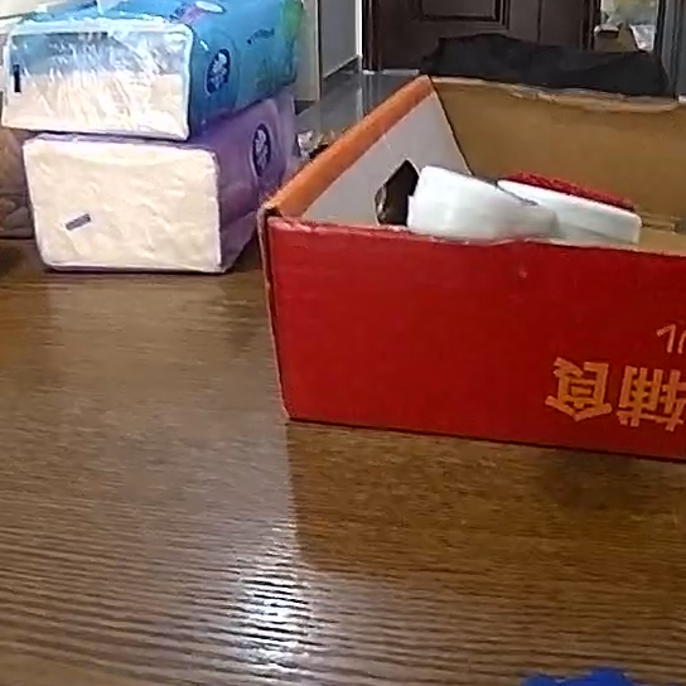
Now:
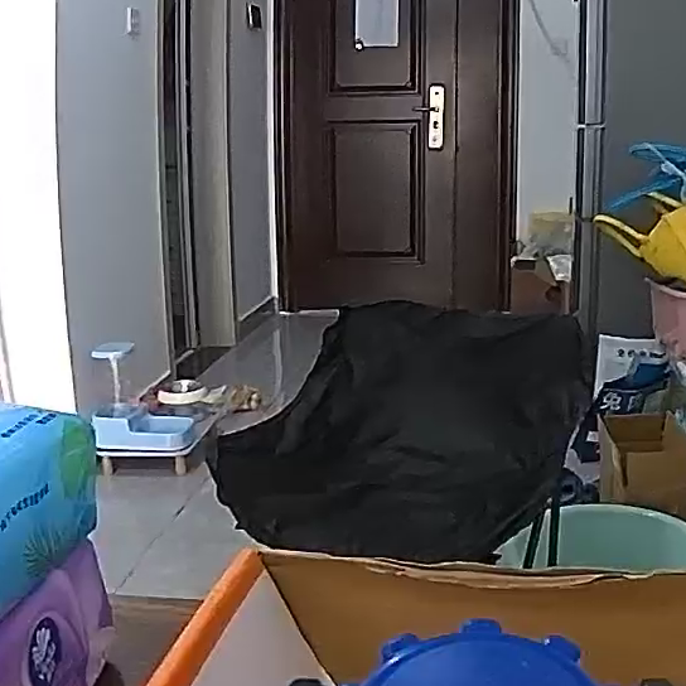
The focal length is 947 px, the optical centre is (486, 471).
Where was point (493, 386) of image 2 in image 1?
hidden
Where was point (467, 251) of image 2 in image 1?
[551, 18]
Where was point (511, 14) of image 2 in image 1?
out of view
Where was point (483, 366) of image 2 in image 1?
hidden
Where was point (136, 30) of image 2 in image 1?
out of view
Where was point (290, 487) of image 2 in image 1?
hidden
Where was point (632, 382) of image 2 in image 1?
out of view
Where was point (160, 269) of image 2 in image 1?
hidden
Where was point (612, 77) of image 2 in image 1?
out of view
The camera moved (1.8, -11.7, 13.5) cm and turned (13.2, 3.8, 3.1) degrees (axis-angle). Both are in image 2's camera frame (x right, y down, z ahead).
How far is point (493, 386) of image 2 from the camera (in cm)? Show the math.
Same point in image 1: hidden, so can't triangulate
Depth by eye ≈ 156.2 cm
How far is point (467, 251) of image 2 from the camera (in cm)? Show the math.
Same point in image 1: (551, 18)
Lens distortion: too large to triangulate
Depth by eye ≈ 449.9 cm
